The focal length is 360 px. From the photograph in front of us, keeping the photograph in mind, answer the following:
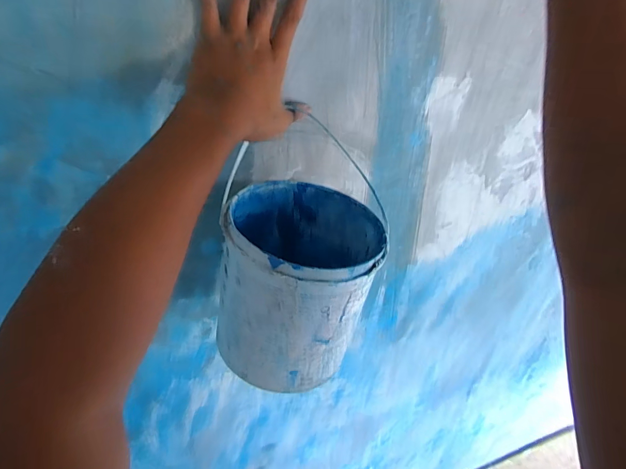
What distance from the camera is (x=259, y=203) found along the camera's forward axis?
45.2cm

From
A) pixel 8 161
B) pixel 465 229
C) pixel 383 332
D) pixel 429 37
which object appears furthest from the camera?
pixel 383 332

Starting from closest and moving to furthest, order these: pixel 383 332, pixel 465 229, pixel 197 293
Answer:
pixel 197 293, pixel 465 229, pixel 383 332

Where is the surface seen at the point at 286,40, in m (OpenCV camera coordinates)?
(-0.026, -0.190, 0.351)

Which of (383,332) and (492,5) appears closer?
(492,5)

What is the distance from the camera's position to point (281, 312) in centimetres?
35.1

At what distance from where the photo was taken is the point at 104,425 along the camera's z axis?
0.201 meters

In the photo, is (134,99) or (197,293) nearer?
(134,99)

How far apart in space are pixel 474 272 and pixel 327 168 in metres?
0.450

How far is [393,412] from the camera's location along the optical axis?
985 millimetres

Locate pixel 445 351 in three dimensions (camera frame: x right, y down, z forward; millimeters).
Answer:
(325, 287, 891)

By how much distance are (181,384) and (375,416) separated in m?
0.567

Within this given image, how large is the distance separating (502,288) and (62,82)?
84.9cm

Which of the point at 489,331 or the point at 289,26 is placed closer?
the point at 289,26

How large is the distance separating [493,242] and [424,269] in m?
0.164

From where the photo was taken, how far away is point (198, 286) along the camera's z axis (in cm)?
50.3

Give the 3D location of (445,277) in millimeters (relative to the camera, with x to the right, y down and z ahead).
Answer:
(263, 84, 717)

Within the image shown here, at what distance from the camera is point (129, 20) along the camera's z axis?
31.2cm

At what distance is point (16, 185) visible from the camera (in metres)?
0.343

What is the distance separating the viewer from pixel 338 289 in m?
0.344

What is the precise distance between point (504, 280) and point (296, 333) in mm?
605

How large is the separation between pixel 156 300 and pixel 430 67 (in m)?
0.414

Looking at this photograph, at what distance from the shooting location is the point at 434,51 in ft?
1.445
